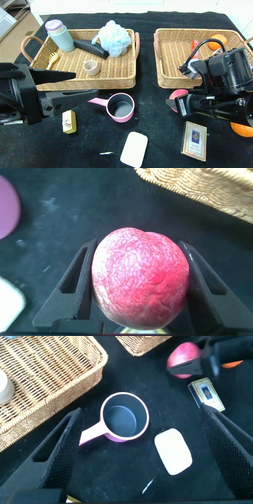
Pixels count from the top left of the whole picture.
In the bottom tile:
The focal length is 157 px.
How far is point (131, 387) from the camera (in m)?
0.352
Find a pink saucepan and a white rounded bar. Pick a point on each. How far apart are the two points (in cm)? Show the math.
Pink saucepan: at (121, 418), depth ~ 32.0 cm
White rounded bar: at (174, 451), depth ~ 31.5 cm
Offset in the image plane ~ 12.5 cm
Depth offset = 32.0 - 31.5 = 0.5 cm
Straight-line distance = sqrt(offset in the image plane**2 + depth offset**2) = sqrt(12.5**2 + 0.5**2) = 12.5 cm
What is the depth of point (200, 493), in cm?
32.2
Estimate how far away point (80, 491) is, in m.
0.266
